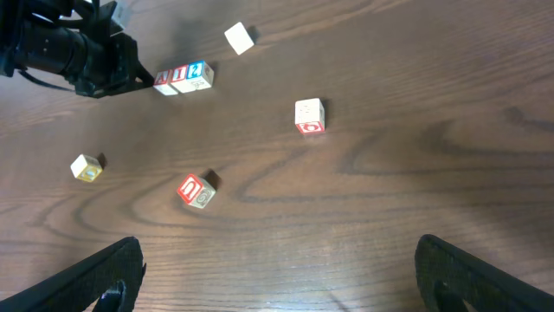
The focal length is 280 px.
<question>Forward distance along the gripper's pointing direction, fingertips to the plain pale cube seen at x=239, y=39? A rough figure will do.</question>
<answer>394 millimetres ahead.</answer>
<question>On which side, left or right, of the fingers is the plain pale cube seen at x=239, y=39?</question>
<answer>Pretty sure it's left.</answer>
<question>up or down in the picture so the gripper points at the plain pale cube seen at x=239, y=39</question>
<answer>The gripper should go up.</answer>
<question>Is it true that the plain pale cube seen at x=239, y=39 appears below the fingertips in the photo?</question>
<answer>No.</answer>
